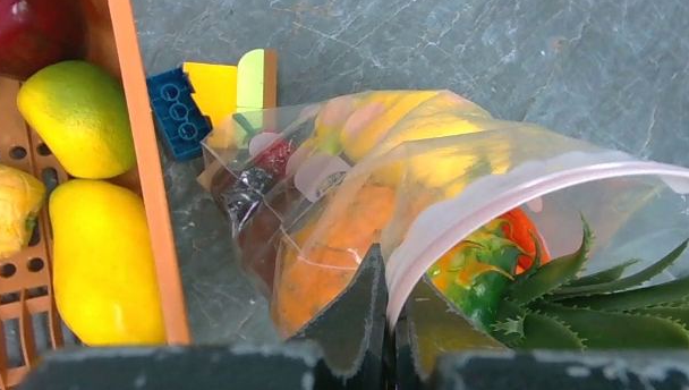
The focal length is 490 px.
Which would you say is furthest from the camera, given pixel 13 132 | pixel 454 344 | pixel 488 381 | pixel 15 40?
pixel 13 132

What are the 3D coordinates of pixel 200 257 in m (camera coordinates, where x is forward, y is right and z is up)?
(0.383, -0.107, -0.047)

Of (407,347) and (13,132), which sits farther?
(13,132)

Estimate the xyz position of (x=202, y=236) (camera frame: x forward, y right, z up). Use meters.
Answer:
(0.385, -0.106, -0.031)

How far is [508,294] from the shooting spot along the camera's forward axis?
0.535ft

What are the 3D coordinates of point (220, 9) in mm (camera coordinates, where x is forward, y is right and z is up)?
(415, -101, 153)

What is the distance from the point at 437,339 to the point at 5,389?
13.80 inches

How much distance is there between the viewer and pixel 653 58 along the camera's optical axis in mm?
495

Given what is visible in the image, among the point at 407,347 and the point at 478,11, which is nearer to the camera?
the point at 407,347

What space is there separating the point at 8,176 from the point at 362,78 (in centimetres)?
26.0

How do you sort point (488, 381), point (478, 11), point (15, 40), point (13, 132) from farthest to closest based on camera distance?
point (478, 11)
point (13, 132)
point (15, 40)
point (488, 381)

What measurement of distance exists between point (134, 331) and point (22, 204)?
0.100m

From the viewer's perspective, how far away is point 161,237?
0.221m

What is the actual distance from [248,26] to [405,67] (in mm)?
138

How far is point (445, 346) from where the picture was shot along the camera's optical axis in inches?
2.92

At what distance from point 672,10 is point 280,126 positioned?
0.472 m

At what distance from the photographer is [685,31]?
51.0 centimetres

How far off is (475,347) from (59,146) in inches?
11.67

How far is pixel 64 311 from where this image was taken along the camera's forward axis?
11.89 inches

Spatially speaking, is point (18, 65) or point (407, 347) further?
point (18, 65)

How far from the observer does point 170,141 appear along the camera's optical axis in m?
0.372

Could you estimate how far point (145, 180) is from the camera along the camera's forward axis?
22.3 centimetres

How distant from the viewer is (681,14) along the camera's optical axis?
513 mm
